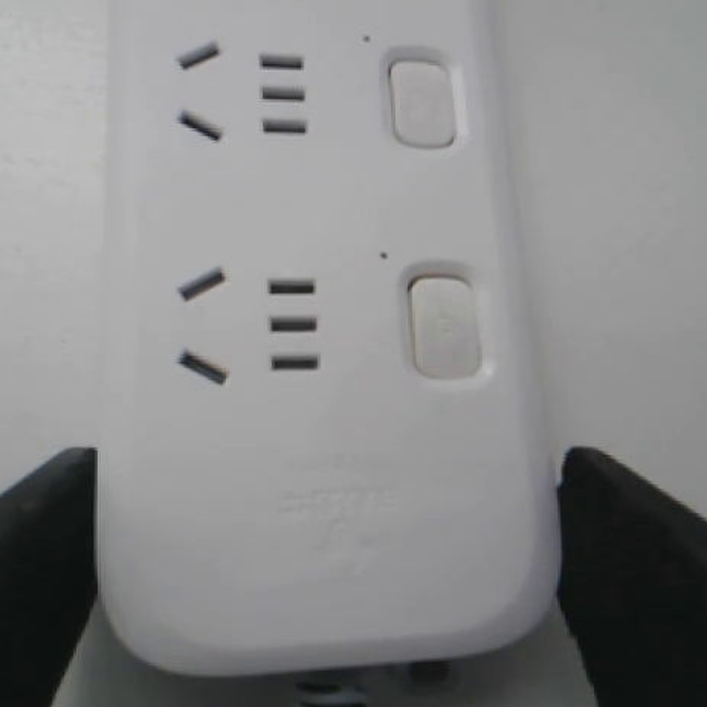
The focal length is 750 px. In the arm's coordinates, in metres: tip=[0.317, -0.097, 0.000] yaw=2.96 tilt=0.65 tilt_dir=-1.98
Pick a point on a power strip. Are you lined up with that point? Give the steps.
Power strip: at (327, 477)
Going straight down, the gripper lands at: (337, 533)
Offset right in the image ≈ -0.003 m
Offset up in the image ≈ 0.009 m
Image right, in the arm's axes = (cos(yaw), sin(yaw)) = (cos(2.96), sin(2.96)) = (-0.984, 0.181)
Image up, in the arm's axes = (-sin(yaw), cos(yaw)) = (-0.181, -0.984)
Move = offset right × image right + offset up × image up = -0.003 × (-0.984, 0.181) + 0.009 × (-0.181, -0.984) = (0.001, -0.009) m
Target = tip + move = (0.317, -0.097) + (0.001, -0.009) = (0.318, -0.106) m
Length of the move = √(0.001² + (-0.009)²) = 0.009 m
Lined up (within 0.02 m)? 0.009 < 0.02, so yes
